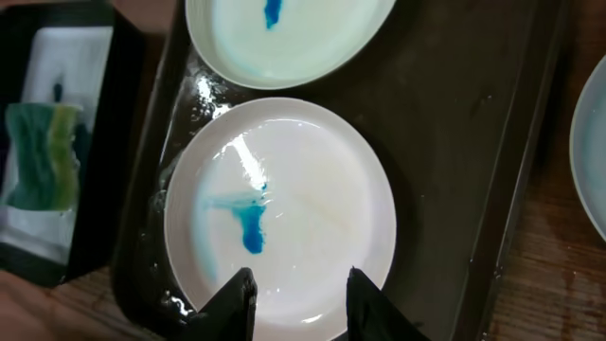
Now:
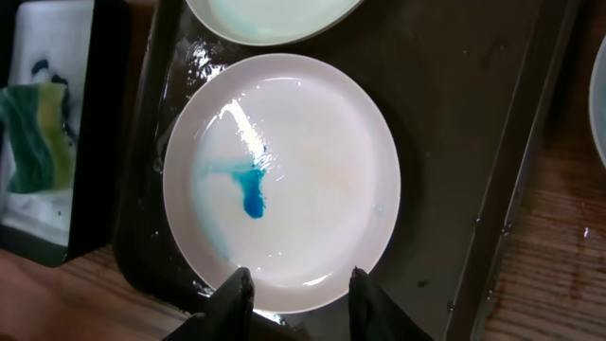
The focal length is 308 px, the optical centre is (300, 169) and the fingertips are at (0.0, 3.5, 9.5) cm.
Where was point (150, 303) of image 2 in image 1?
[143, 337]
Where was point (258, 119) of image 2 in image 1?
[259, 158]
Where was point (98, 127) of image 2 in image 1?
[105, 154]
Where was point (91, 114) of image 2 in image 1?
[99, 143]
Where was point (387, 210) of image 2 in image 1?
[384, 250]
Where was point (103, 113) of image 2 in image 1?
[111, 141]
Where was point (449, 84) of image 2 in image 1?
[441, 130]
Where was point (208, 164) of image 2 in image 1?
[209, 198]
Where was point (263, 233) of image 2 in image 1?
[262, 269]
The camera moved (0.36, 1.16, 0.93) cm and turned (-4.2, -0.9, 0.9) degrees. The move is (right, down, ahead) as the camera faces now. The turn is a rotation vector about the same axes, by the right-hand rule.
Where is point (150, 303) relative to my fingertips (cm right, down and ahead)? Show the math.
In image 1: (143, 337)
Lens distortion: small
With the camera's turn undone = (143, 337) rotated by (4.2, 0.9, -0.9) degrees = (157, 310)
Parallax in x = 157 - 150 = 7 px, too small to triangulate
Depth by eye: about 28.6 cm
Right of the camera: about -14.1 cm
Down from the camera: about 12.6 cm
From the fingertips = (right, down, depth) - fingertips = (-14.1, 12.6, 28.6) - (0.0, 3.5, 9.5) = (-14.1, 9.1, 19.1) cm
Between the fingers? no
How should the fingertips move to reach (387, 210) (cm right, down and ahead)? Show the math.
In image 1: (384, 250)
Lens distortion: small
With the camera's turn undone = (384, 250) rotated by (4.2, 0.9, -0.9) degrees = (389, 225)
Parallax in y = 225 - 210 = 15 px
Pixels from centre = 225 - 169 = 56 px
Depth = (focal length * move down - pixels from centre * move ahead) / parallax = (308 * 1.16 - 56 * 0.93) / 15 = (357.28 - 52.08) / 15 = 305.2 / 15 = 20.3 cm
Right of the camera = (x - centre x) * depth / focal length = (387 - 300) * 20.3 / 308 = 5.7 cm
Down from the camera = (y - centre y) * depth / focal length = (210 - 169) * 20.3 / 308 = 2.7 cm
From the fingertips = (right, down, depth) - fingertips = (5.7, 2.7, 20.3) - (0.0, 3.5, 9.5) = (5.7, -0.8, 10.8) cm
Between the fingers? no
